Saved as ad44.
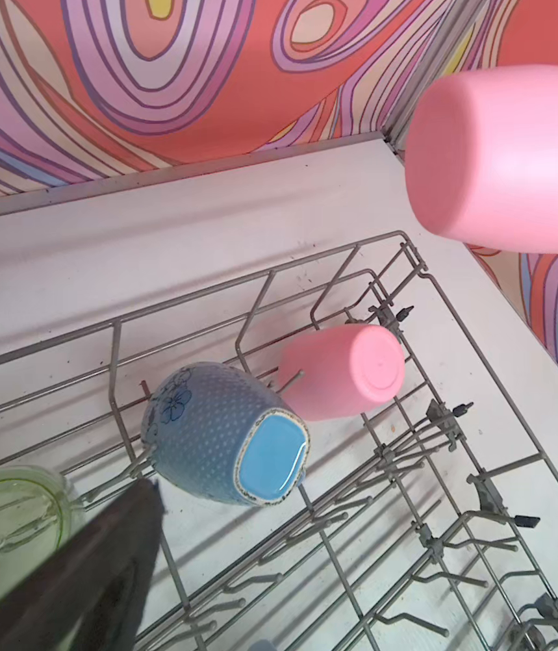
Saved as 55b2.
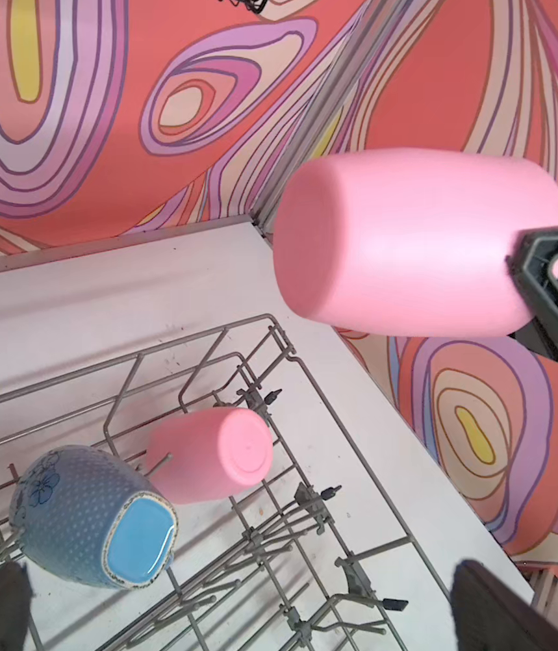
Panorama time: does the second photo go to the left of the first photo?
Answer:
no
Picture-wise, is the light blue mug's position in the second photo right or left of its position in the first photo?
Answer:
left
